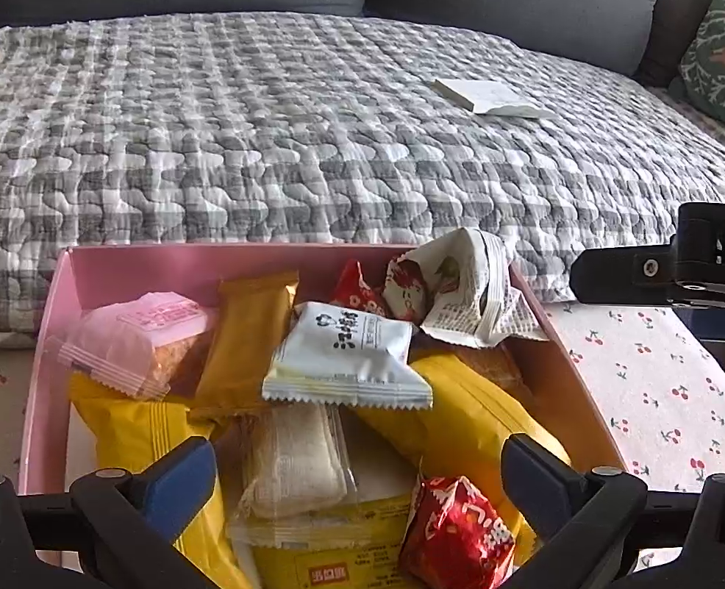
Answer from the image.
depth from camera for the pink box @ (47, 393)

Approximately 200 millimetres.

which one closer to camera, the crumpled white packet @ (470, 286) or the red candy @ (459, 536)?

The red candy sits closer.

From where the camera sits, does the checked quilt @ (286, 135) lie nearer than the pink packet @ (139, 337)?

no

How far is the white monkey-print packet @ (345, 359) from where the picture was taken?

About 210 millimetres.

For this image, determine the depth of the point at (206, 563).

Roughly 164 millimetres from the viewpoint.

